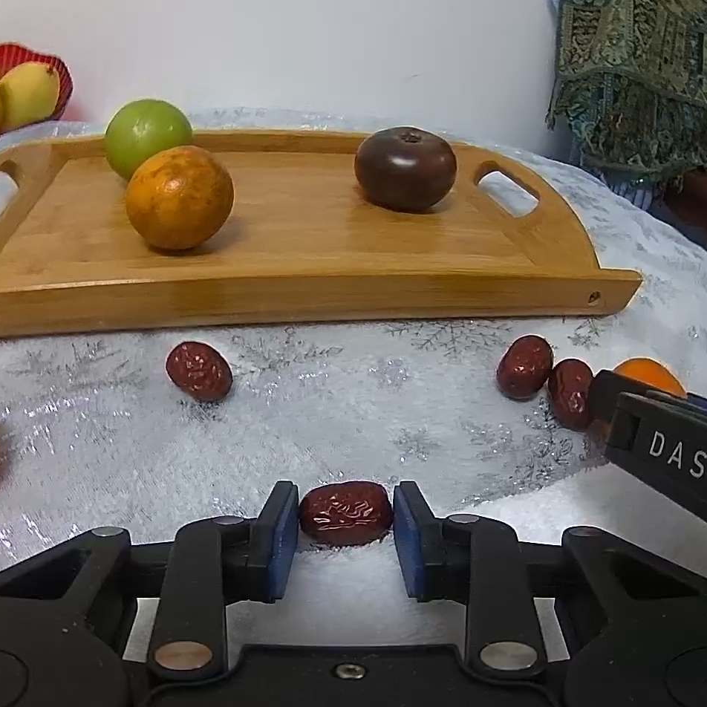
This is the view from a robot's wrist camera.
Q: To widen the gap between the mottled orange citrus and the wrinkled dark red date by nudging only the wrinkled dark red date, which side of the wrinkled dark red date do you touch, left or right, in the camera's view?
A) left
B) right
A: A
Q: To pass between the dark purple-brown round fruit located at <406, 168> and the mottled orange citrus without going around either, which side of the mottled orange citrus should the fingers skim past, left or right?
A) left
B) right
A: B
Q: Reading the picture like a line of English text, which of the wrinkled dark red date or the round green fruit located at <146, 137> would you reach first?
A) the round green fruit
B) the wrinkled dark red date
A: A
Q: If the only one of the dark purple-brown round fruit located at <406, 168> and the wrinkled dark red date left unmoved is the one nearest the lens, is the dark purple-brown round fruit located at <406, 168> left unmoved?
A) yes
B) no
A: B
Q: Which side of the round green fruit located at <146, 137> would I tap, left or right as seen in the image, to move it closer to the dark purple-brown round fruit located at <406, 168>?
A) right
B) left
A: B
Q: Moving straight at a fixed speed, which of the dark purple-brown round fruit located at <406, 168> or the wrinkled dark red date would take the camera fewer seconds to touch?
A) the dark purple-brown round fruit
B) the wrinkled dark red date
A: B
